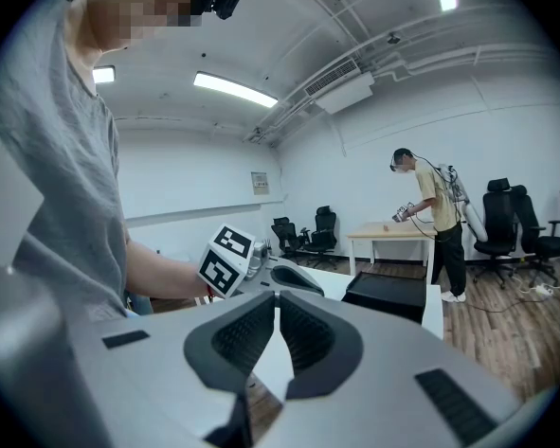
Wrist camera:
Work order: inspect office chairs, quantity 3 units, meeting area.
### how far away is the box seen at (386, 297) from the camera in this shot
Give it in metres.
I'd estimate 0.33 metres.

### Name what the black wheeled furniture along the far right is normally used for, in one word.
Sitting

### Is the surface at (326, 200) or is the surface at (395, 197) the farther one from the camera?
The surface at (326, 200) is deeper.

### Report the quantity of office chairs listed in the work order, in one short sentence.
The work order lists 3 units.

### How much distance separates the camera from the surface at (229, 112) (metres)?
2.21 metres.

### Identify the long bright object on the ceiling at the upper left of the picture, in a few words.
A ceiling light

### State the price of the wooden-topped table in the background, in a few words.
Can't tell from the photo.

